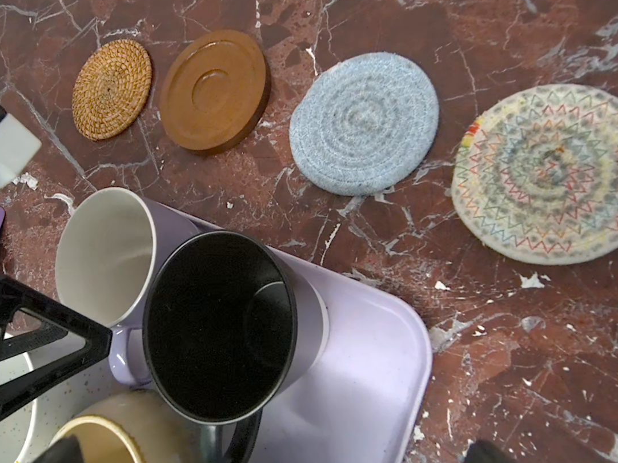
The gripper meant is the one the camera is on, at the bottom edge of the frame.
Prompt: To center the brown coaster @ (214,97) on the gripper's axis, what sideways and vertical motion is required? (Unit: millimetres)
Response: It's 42mm to the left and 35mm up in the gripper's frame.

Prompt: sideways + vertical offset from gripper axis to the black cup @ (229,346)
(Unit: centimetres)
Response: Aligning the claw with the black cup @ (229,346) in the gripper frame takes 2.3cm to the left and 9.7cm down.

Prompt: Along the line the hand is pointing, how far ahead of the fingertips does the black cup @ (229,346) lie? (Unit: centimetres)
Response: 14.6cm along the approach axis.

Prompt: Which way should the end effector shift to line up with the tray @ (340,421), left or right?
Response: Pretty sure it's right.

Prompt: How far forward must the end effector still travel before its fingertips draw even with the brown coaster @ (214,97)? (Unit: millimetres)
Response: About 303mm, forward only.

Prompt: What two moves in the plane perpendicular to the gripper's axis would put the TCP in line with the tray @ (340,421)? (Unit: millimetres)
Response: Aligning the claw with the tray @ (340,421) in the gripper's frame takes 51mm to the right and 130mm down.

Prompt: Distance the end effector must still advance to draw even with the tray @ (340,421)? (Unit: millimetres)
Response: Approx. 115mm.

